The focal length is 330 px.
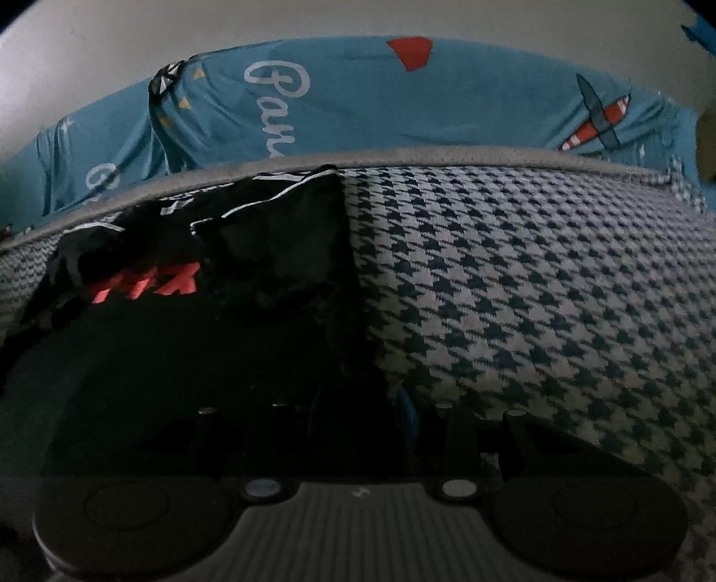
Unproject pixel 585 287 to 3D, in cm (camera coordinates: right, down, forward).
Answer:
(16.3, -0.5, 20.4)

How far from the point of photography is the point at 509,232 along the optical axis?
0.843ft

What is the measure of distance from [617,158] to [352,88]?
1.332 ft

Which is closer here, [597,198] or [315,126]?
[597,198]

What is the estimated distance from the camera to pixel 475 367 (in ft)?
0.55

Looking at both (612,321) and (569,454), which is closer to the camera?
(569,454)

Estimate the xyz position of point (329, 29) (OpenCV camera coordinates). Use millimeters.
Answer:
(-41, -376, 378)

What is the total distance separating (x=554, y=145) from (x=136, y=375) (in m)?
0.52

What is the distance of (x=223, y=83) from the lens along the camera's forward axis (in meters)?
0.34

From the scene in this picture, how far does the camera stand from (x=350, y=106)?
0.36 m

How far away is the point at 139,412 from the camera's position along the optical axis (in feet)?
0.49

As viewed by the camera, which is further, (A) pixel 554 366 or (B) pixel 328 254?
(B) pixel 328 254

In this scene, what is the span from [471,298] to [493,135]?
0.28m

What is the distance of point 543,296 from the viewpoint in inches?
7.96

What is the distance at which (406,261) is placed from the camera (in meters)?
0.23

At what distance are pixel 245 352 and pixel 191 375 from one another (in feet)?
0.11

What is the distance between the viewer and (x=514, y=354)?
0.562ft

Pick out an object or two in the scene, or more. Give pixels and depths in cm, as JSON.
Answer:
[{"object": "shirt", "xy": [179, 358], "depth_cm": 17.8}, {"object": "teal printed sheet", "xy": [403, 111], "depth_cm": 36.5}]
